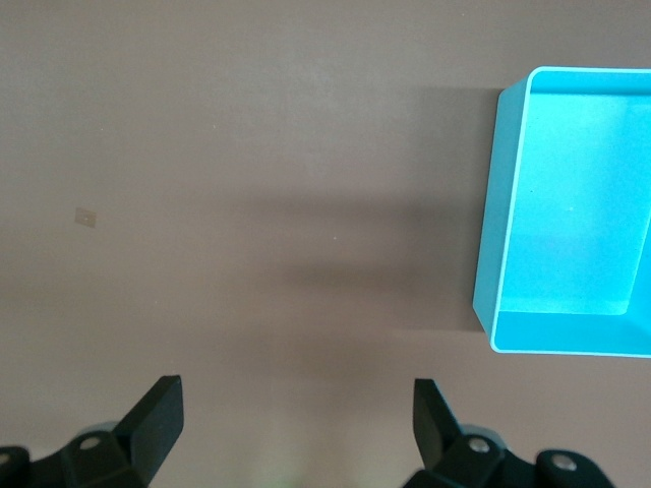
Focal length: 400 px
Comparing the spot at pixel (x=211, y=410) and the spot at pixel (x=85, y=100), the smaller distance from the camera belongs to the spot at pixel (x=85, y=100).
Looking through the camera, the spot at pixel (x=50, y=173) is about 54 centimetres away.
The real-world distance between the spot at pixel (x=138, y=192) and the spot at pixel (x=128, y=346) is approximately 24 centimetres.
